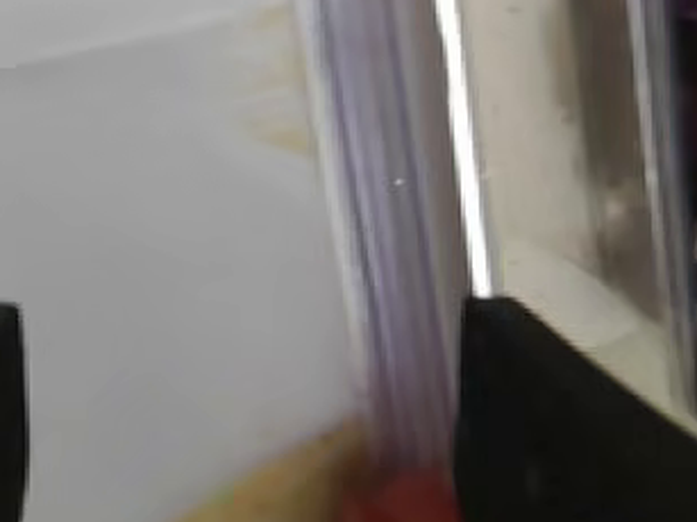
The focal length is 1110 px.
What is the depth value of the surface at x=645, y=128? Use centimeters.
Along the camera's viewing axis, the surface at x=645, y=128 is 19.6 centimeters out.
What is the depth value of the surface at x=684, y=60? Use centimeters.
Along the camera's viewing axis, the surface at x=684, y=60 is 20.5 centimeters out.
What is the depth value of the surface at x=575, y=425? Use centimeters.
Along the camera's viewing axis, the surface at x=575, y=425 is 9.3 centimeters out.
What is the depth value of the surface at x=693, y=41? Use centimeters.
Along the camera's viewing axis, the surface at x=693, y=41 is 20.4 centimeters out.
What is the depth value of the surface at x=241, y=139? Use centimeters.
Along the camera's viewing axis, the surface at x=241, y=139 is 22.5 centimeters out.
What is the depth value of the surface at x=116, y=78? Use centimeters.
Along the camera's viewing axis, the surface at x=116, y=78 is 21.6 centimeters out.
